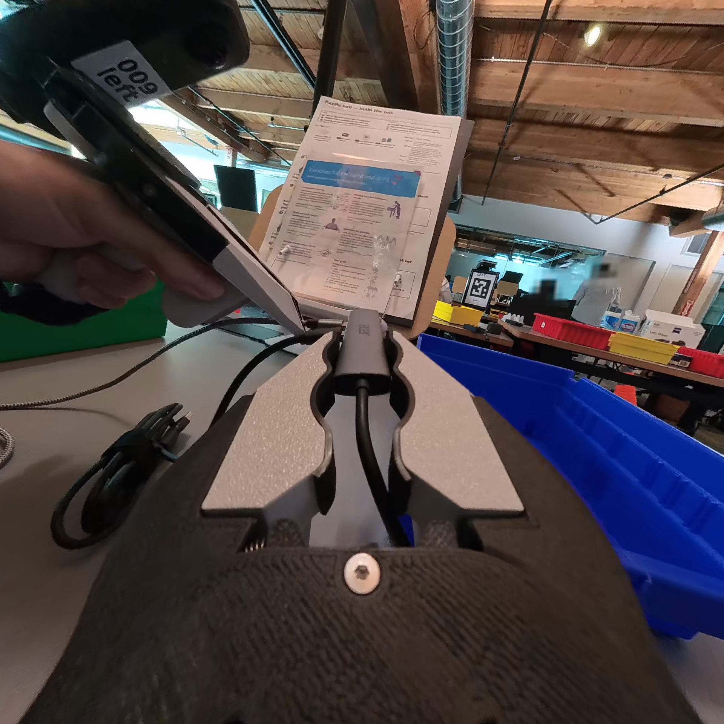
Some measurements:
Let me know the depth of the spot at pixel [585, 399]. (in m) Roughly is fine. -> Roughly 0.36 m.
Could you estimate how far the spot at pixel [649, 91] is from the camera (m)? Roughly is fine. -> The camera is 3.13 m from the spot at pixel [649, 91].
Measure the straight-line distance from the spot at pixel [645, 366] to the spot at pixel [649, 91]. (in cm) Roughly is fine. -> I'd say 364 cm.
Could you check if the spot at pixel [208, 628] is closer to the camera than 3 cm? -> No
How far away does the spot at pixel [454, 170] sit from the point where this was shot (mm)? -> Maybe 531 mm.
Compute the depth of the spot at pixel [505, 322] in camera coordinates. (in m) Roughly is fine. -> Estimated at 2.00 m.
